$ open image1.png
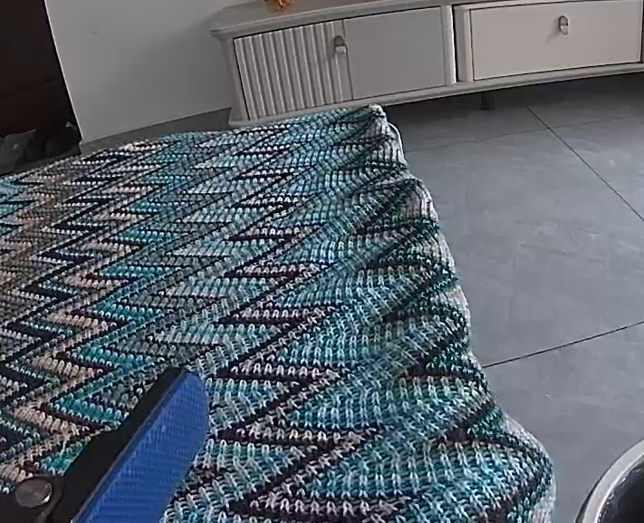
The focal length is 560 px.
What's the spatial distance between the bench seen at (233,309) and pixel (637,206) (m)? 1.085
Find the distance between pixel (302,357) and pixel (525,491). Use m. 0.126
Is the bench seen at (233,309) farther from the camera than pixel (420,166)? No.
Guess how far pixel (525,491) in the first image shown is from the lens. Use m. 0.200
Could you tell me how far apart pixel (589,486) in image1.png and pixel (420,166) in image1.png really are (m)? 0.939
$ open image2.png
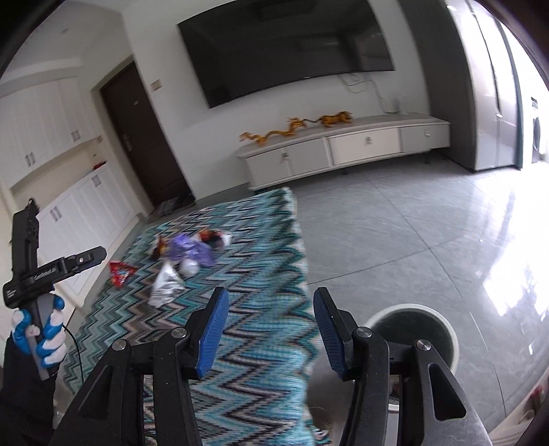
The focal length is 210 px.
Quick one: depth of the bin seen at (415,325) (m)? 0.397
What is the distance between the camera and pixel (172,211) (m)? 2.097
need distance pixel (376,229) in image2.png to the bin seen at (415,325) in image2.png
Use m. 0.693
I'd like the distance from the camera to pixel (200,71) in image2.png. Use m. 1.148
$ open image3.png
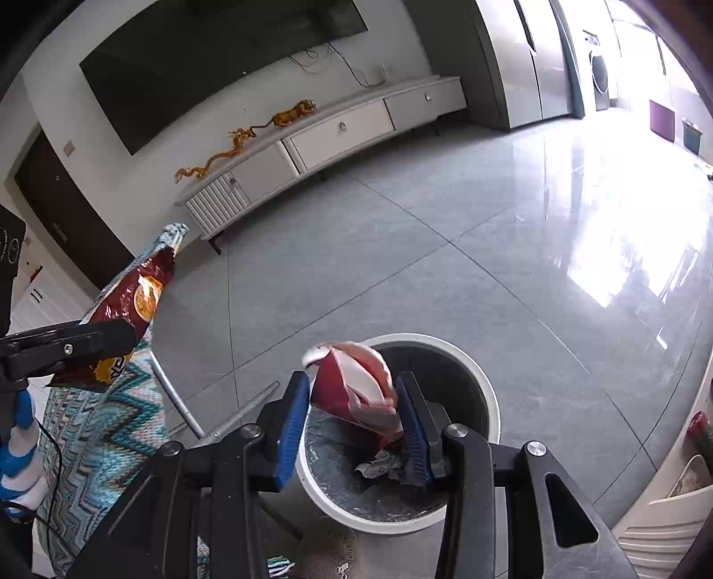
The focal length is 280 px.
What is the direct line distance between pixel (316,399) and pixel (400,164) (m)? 1.455
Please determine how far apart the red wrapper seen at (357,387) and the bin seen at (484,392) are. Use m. 0.227
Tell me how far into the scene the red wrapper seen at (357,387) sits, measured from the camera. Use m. 0.113
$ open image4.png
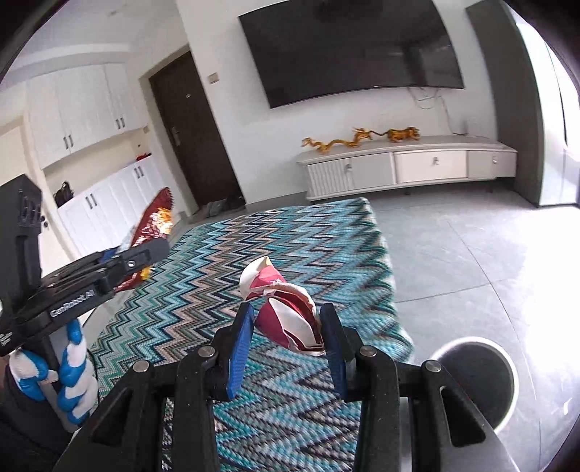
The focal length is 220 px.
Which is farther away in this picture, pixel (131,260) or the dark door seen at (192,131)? dark door seen at (192,131)
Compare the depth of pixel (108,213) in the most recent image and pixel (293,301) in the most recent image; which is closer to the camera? pixel (293,301) in the most recent image
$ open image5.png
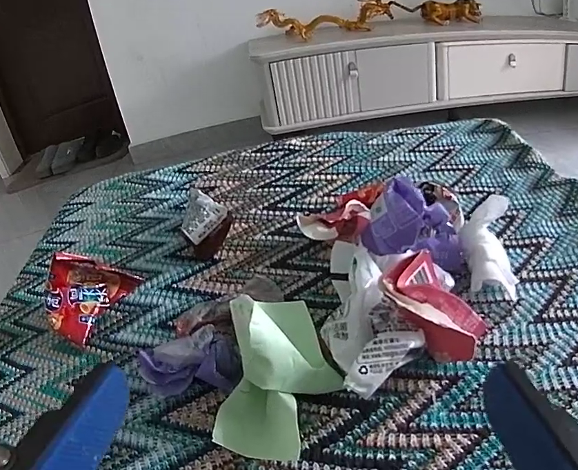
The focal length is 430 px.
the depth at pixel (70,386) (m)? 0.268
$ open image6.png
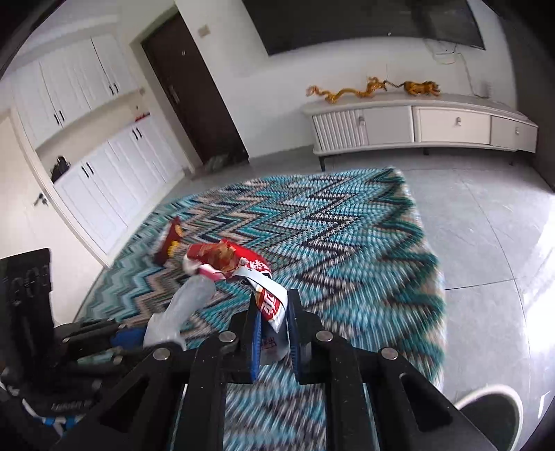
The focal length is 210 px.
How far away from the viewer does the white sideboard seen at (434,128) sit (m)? 0.844
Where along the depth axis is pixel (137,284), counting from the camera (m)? 0.301
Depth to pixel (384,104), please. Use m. 0.863
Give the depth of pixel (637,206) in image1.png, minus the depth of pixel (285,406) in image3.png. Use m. 0.996
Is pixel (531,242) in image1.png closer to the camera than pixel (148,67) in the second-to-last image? Yes.
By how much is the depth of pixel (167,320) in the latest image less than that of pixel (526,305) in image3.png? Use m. 0.446
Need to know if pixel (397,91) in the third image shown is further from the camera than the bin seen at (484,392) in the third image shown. Yes.
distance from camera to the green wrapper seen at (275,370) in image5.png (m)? 0.208
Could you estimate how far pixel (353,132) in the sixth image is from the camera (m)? 1.040
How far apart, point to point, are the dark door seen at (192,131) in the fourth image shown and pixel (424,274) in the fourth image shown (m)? 2.616
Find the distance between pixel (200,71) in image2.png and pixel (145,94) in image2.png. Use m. 1.136
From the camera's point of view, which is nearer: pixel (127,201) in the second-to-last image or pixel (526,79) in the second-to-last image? pixel (127,201) in the second-to-last image
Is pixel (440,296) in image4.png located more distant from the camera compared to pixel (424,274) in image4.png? No.
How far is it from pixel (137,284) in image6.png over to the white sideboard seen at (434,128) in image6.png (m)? 1.465
